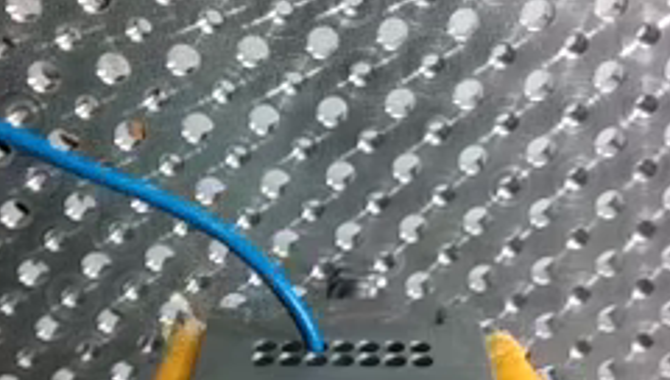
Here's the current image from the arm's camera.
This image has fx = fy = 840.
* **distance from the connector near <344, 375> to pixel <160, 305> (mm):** 155
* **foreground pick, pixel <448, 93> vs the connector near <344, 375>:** connector near <344, 375>
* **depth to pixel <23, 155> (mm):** 249
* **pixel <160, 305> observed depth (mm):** 267
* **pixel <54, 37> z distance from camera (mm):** 237
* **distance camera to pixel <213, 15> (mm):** 236
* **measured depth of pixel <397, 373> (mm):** 123
